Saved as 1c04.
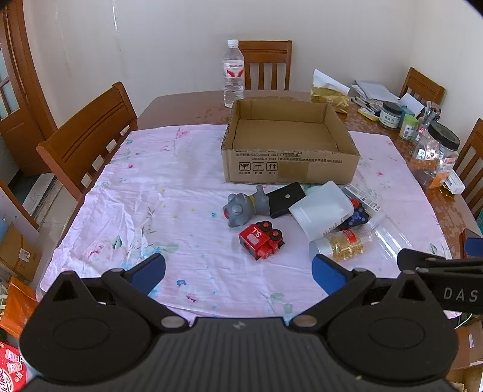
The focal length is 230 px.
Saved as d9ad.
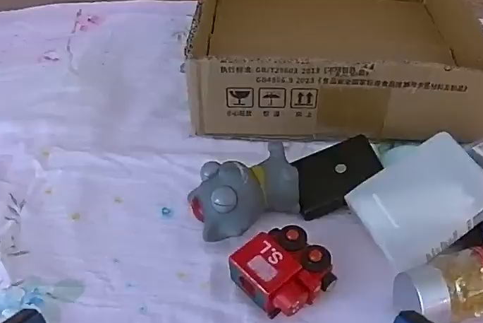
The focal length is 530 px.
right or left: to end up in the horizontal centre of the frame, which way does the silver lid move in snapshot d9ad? left
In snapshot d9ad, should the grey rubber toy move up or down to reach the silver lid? down
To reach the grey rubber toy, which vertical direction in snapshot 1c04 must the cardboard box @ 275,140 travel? down
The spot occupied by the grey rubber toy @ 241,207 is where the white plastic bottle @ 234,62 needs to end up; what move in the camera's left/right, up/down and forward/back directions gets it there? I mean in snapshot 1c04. 1.9 cm to the right, 41.3 cm down, 21.7 cm back
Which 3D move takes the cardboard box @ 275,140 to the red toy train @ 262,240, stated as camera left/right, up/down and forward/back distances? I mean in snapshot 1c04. 5.2 cm to the left, 19.4 cm down, 18.9 cm back
